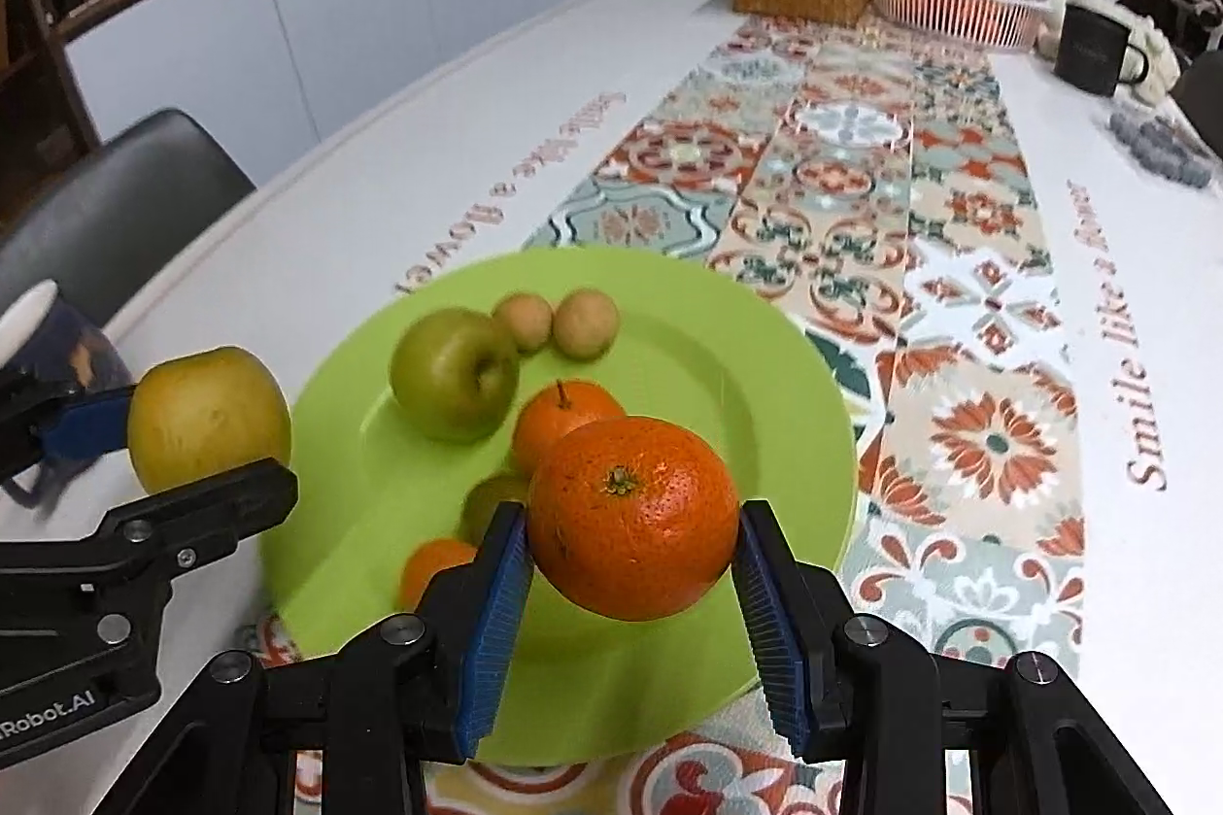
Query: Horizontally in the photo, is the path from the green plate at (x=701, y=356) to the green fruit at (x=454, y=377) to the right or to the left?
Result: left
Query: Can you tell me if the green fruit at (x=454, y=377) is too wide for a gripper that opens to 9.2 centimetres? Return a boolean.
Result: False
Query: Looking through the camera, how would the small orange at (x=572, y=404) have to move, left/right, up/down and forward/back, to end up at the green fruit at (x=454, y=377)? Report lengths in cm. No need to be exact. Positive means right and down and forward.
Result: -4, -1, 1
